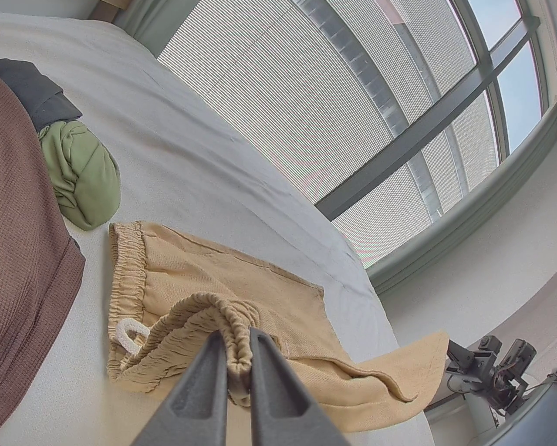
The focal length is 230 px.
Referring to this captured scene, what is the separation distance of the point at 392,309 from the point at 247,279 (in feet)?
6.71

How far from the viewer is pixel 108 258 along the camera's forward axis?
184 mm

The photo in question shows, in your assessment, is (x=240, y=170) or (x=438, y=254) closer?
(x=240, y=170)

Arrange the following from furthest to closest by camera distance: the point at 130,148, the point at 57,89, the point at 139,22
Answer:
the point at 139,22 > the point at 130,148 > the point at 57,89

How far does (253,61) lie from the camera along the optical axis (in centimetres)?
96.1

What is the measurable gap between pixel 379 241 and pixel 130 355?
6.122ft

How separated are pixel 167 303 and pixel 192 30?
120.0 cm

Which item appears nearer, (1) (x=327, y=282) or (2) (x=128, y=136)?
(2) (x=128, y=136)

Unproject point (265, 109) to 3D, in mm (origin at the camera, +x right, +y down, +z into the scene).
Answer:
(-52, -604, 1130)

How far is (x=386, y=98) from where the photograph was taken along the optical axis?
120.8cm

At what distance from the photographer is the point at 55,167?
0.15 m

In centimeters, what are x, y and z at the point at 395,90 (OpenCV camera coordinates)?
(72.4, -76.5, 118.5)

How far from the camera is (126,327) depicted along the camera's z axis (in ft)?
0.44

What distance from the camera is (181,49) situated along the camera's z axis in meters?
0.84

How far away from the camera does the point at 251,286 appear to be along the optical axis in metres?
0.32

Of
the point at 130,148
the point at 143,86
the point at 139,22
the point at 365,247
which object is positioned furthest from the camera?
the point at 365,247

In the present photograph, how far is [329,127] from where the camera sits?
4.144 feet

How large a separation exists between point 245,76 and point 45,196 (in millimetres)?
1126

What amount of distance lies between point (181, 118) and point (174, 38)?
2.233 feet

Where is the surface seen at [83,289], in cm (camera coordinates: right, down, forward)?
(-16.5, 6.1, 14.7)

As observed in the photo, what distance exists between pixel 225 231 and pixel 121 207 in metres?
0.19

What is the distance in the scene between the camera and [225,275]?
11.11 inches

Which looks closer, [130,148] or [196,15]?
[130,148]
